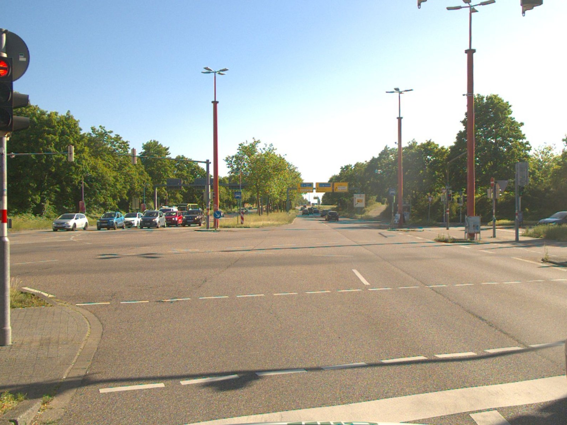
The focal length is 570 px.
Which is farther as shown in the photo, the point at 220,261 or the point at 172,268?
the point at 220,261

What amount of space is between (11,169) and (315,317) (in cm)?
6115

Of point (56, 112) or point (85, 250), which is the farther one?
point (56, 112)

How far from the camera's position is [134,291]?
11.4 meters

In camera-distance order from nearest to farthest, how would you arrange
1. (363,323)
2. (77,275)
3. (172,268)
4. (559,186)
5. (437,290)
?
(363,323)
(437,290)
(77,275)
(172,268)
(559,186)

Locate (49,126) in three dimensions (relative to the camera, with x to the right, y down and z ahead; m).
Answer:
(-25.91, -9.11, 64.12)

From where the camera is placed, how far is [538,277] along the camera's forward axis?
13.6m

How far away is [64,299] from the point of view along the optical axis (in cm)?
1037

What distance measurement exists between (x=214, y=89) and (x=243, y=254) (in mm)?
30160

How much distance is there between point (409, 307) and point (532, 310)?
196 centimetres

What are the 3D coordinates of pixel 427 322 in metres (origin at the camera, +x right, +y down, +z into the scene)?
(2.08, 1.51, 8.18)

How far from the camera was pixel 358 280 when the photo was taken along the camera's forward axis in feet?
42.3

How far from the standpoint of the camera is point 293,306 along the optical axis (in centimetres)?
961

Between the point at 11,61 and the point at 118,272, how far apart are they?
8488mm

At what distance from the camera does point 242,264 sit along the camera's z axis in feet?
53.8

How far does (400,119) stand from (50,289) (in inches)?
1860

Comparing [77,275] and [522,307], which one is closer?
[522,307]

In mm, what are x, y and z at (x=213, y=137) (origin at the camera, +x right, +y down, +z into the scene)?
(-5858, -5979, 48054)

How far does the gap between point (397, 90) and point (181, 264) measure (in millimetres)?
41928

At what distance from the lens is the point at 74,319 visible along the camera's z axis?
8529 millimetres

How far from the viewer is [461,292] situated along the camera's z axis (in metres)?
11.1

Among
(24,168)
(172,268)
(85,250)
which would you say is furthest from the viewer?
(24,168)

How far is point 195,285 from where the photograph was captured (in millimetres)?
11905
